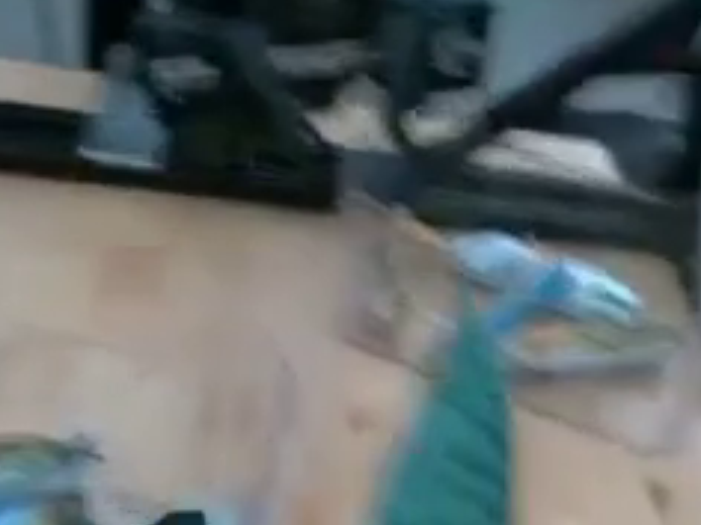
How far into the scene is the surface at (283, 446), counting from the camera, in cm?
The depth is 51.4 cm.

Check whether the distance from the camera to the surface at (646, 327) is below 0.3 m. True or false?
false

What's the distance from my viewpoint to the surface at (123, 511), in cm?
Approximately 45.8 cm.

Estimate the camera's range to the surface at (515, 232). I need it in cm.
74.4 cm, roughly.

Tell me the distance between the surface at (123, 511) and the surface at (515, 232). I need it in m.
About 0.398 m apart.

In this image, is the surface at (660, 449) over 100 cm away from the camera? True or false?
false

